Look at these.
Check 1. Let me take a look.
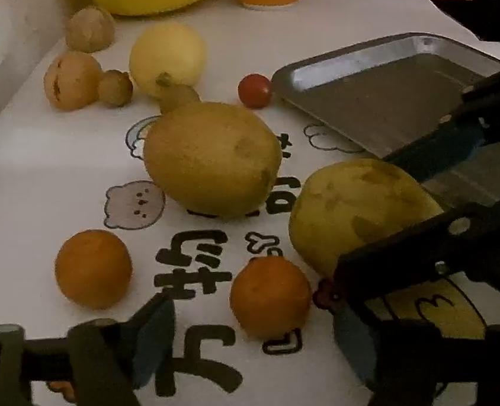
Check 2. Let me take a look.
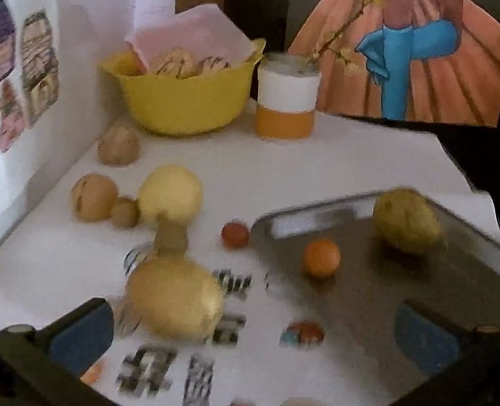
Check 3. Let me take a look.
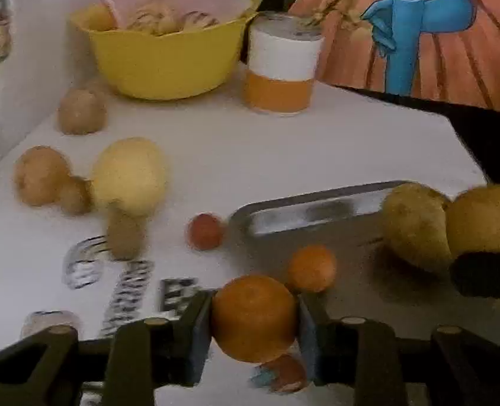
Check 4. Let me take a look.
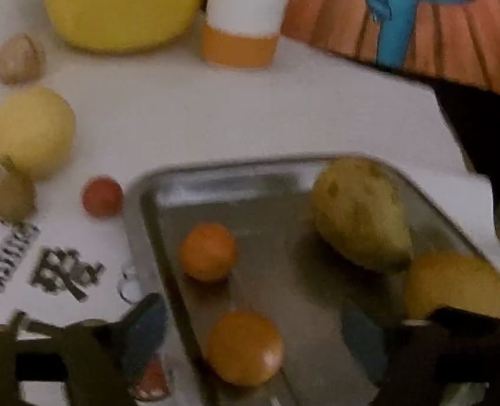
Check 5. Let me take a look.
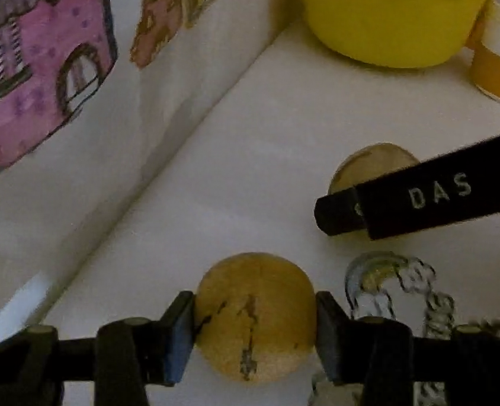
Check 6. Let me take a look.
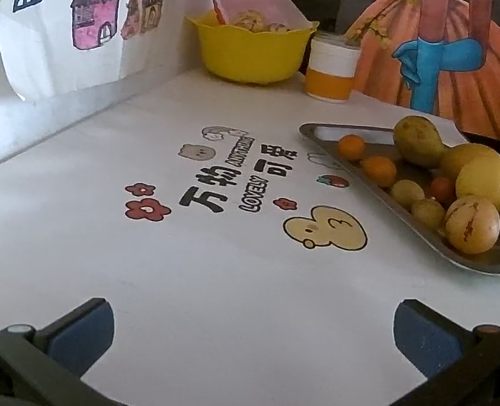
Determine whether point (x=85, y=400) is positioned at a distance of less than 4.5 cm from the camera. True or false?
False
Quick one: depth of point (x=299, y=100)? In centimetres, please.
65.1 cm
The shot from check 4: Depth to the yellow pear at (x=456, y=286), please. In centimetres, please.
18.4 cm
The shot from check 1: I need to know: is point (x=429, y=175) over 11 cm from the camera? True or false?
True
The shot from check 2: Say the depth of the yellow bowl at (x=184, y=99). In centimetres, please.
50.5 cm
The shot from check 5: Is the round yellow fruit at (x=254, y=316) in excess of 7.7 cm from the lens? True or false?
True
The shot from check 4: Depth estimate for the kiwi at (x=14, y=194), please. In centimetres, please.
22.3 cm
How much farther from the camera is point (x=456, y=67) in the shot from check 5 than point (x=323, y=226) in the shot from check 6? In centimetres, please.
10.5 cm
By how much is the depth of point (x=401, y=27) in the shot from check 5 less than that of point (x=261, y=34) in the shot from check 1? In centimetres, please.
8.8 cm
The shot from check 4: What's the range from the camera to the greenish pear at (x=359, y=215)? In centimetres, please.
22.8 cm
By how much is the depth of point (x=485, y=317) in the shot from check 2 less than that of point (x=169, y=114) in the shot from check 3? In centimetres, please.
16.5 cm
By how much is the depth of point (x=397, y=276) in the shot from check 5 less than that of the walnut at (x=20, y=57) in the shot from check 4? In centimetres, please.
12.9 cm
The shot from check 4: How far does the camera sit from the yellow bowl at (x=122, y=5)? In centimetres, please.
36.1 cm
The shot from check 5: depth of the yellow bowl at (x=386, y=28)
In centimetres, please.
33.1 cm
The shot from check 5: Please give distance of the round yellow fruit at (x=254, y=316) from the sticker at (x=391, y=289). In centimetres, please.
9.7 cm
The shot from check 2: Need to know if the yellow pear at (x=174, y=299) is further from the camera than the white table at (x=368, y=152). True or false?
False
